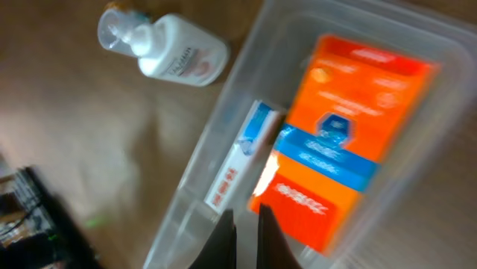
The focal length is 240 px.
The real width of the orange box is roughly 0.07 metres.
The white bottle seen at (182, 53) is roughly 0.06 metres across.
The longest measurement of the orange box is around 0.14 metres.
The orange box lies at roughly 0.16 metres from the camera.
